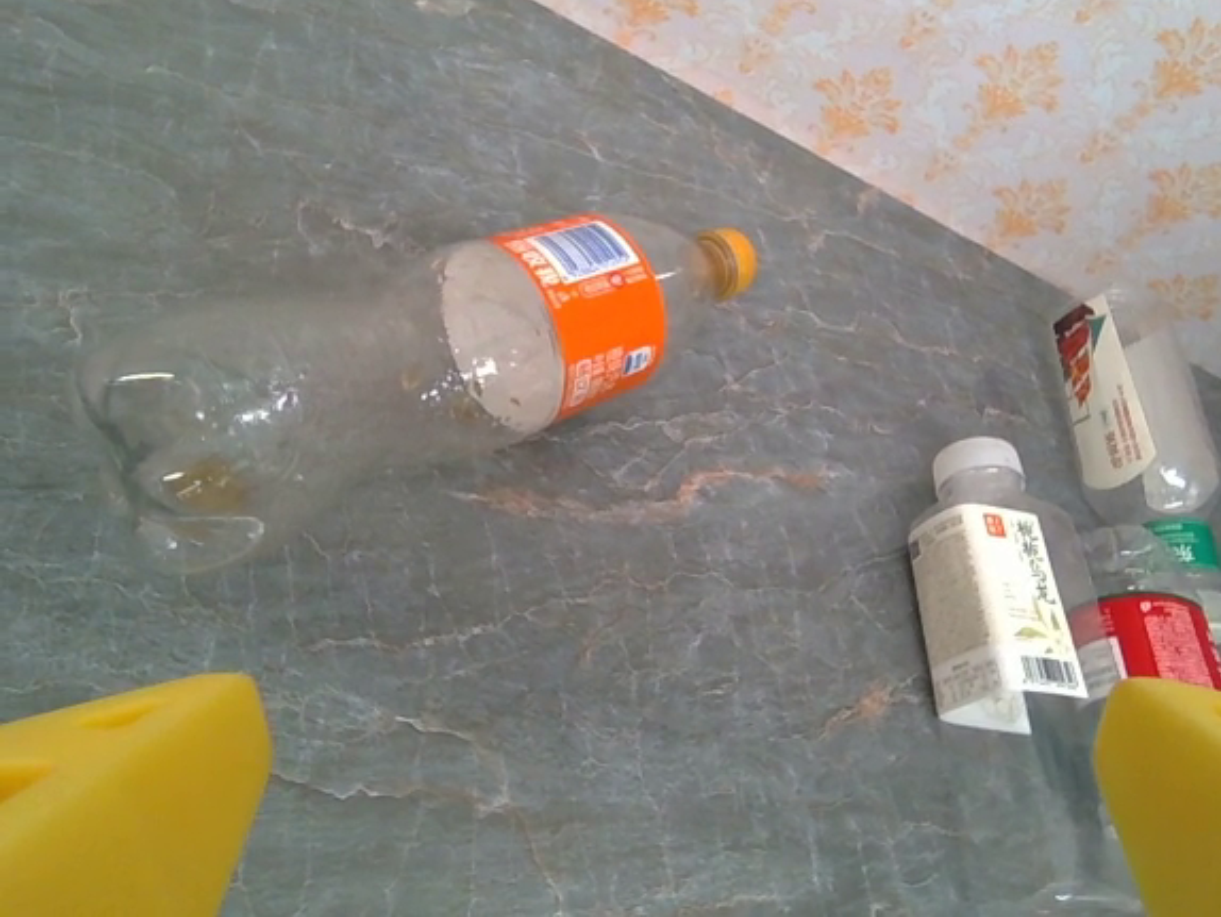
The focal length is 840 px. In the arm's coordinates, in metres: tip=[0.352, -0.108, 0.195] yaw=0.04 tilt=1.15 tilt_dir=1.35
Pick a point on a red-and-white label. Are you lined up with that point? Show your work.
Red-and-white label: at (592, 277)
Spot straight below the gripper: (352, 883)
Error right in the image ≈ 0.026 m
Error up in the image ≈ 0.175 m
Image right, in the arm's axes = (cos(yaw), sin(yaw)) = (cos(0.04), sin(0.04)) = (0.999, 0.040)
Image up, in the arm's axes = (-sin(yaw), cos(yaw)) = (-0.040, 0.999)
Move = error right × image right + error up × image up = 0.026 × (0.999, 0.040) + 0.175 × (-0.040, 0.999) = (0.019, 0.176) m
Target = tip + move = (0.352, -0.108) + (0.019, 0.176) = (0.371, 0.068) m
Length of the move = √(0.019² + 0.176²) = 0.177 m
Lined up (within 0.02 m)? 0.177 ≥ 0.02, so no
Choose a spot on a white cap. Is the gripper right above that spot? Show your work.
White cap: at (966, 454)
Spot straight below the gripper: (352, 883)
Error right in the image ≈ 0.232 m
Error up in the image ≈ 0.185 m
Image right, in the arm's axes = (cos(yaw), sin(yaw)) = (cos(0.04), sin(0.04)) = (0.999, 0.040)
Image up, in the arm's axes = (-sin(yaw), cos(yaw)) = (-0.040, 0.999)
Move = error right × image right + error up × image up = 0.232 × (0.999, 0.040) + 0.185 × (-0.040, 0.999) = (0.224, 0.194) m
Target = tip + move = (0.352, -0.108) + (0.224, 0.194) = (0.576, 0.086) m
Length of the move = √(0.224² + 0.194²) = 0.296 m
Lined up (within 0.02 m)? 0.296 ≥ 0.02, so no
